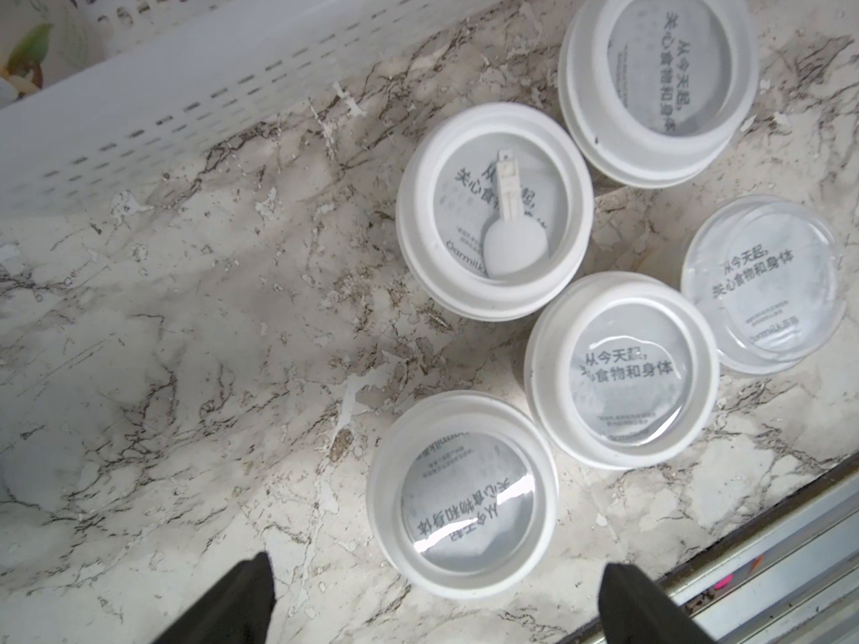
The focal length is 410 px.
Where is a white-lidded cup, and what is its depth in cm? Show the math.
Location: (657, 59)
Opposite edges: (558, 83), (757, 83)
Apparent size = 757 - 558 = 199 px
Real size: about 6.9 cm
Distance = focal length * real size / apparent size = 410 * 6.9 / 199 = 14.2 cm
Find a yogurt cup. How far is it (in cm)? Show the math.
Location: (621, 375)
Opposite edges: (533, 328), (708, 415)
Apparent size = sqrt((708 - 533)^2 + (415 - 328)^2) = 195 px
Real size: about 7.0 cm
Distance = focal length * real size / apparent size = 410 * 7.0 / 195 = 14.7 cm
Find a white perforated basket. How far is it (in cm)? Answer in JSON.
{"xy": [220, 51], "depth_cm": 10.4}
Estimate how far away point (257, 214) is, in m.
0.20
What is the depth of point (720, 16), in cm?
14.4
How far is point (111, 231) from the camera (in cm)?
19.8
